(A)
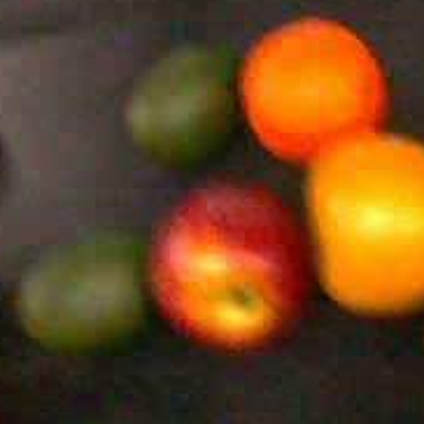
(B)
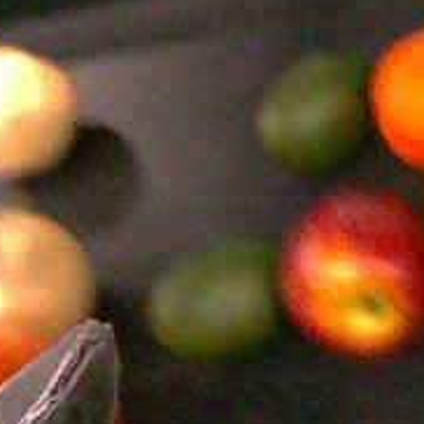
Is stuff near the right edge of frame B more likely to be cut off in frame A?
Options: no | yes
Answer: no
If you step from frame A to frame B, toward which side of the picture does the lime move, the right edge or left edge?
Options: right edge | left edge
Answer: right edge
